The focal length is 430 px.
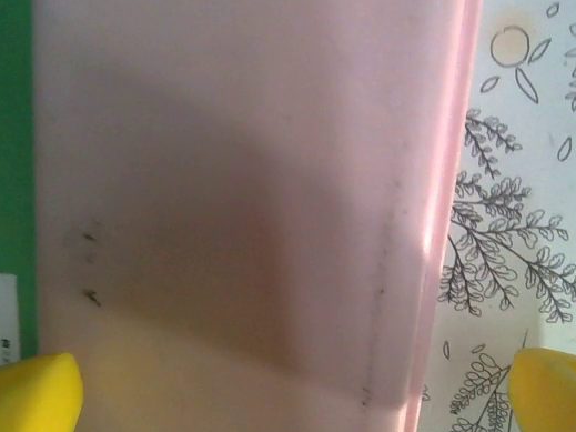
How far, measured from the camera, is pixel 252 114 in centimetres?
8.2

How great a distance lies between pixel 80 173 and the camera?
90 mm

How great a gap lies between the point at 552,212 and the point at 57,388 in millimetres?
118

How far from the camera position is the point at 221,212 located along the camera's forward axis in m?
0.09

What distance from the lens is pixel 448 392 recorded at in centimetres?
11.6

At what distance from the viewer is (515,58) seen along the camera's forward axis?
0.10 metres

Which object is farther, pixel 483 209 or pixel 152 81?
pixel 483 209

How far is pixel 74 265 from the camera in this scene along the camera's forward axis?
0.309ft

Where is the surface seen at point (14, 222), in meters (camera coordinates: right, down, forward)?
(-0.069, 0.002, 0.107)

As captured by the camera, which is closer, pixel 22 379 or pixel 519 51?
pixel 22 379

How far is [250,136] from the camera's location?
8.3 centimetres

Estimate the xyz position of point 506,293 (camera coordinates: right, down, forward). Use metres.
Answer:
(0.056, 0.020, 0.110)

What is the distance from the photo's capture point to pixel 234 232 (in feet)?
0.29

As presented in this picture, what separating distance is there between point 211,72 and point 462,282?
0.262 feet

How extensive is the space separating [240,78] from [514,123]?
0.221ft

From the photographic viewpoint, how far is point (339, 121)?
0.266 ft

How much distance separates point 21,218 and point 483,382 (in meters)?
0.13

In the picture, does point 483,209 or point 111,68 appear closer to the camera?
point 111,68

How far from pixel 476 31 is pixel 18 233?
0.12 meters

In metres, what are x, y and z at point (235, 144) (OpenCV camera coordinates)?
(-0.010, -0.014, 0.084)

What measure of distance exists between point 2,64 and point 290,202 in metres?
0.08
